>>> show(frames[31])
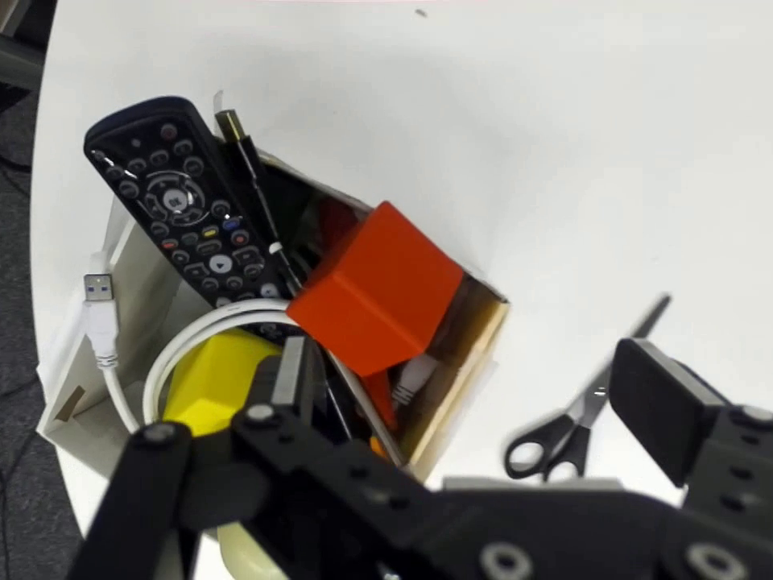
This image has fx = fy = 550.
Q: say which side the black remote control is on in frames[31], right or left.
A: Left.
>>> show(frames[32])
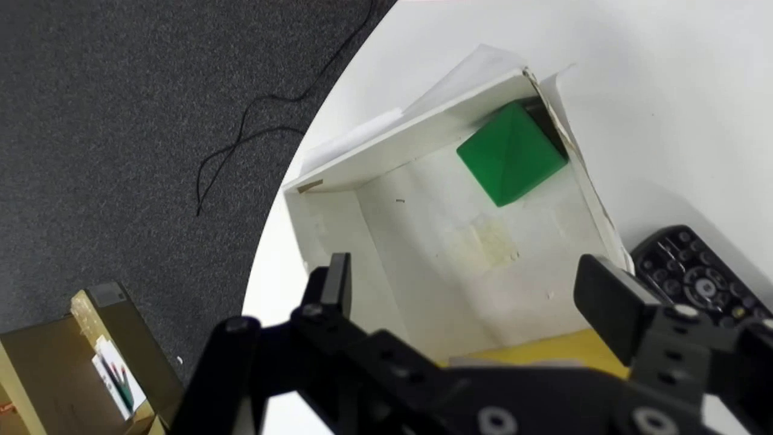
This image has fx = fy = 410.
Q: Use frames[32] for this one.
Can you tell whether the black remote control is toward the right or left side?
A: Right.
